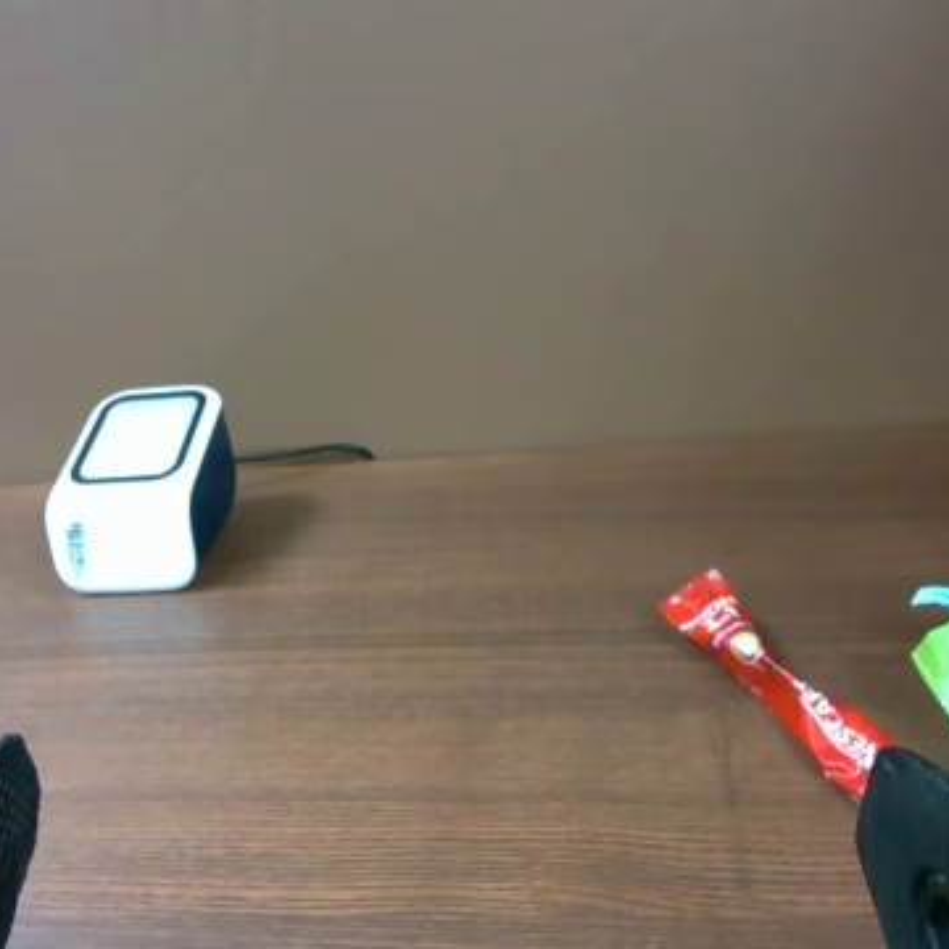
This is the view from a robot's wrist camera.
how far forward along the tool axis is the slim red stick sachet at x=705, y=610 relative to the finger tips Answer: approx. 269 millimetres
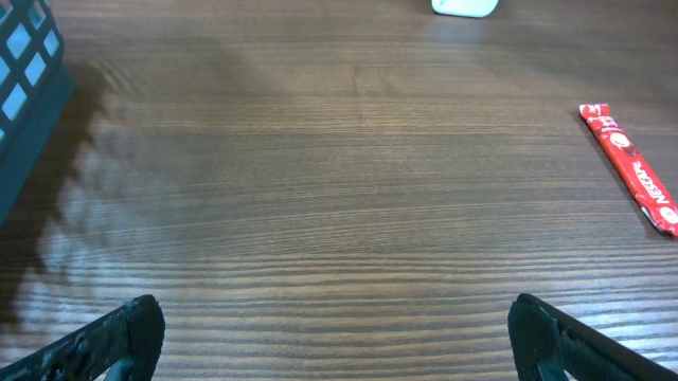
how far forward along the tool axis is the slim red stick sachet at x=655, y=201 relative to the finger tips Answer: approx. 193 millimetres
